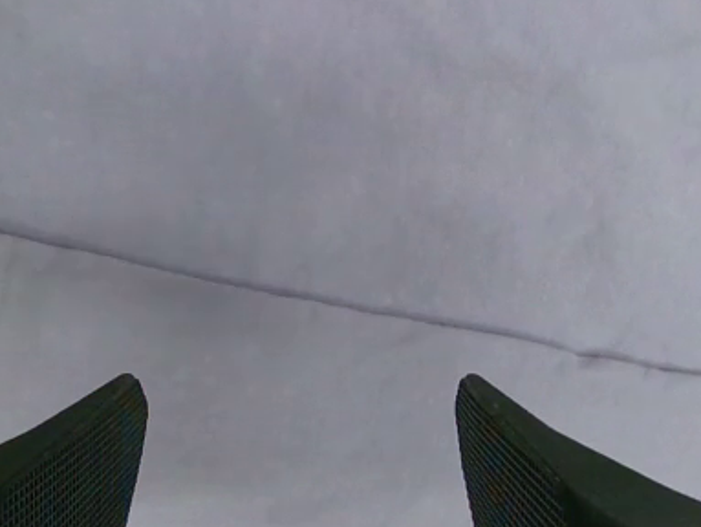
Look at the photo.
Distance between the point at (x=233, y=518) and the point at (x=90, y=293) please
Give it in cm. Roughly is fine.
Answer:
9
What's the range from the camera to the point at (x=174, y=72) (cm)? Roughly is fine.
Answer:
20
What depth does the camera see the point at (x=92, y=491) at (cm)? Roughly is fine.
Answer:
11
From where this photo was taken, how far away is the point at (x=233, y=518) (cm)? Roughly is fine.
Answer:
23
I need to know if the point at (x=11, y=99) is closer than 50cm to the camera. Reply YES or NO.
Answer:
YES
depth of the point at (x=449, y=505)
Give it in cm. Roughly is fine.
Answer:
24
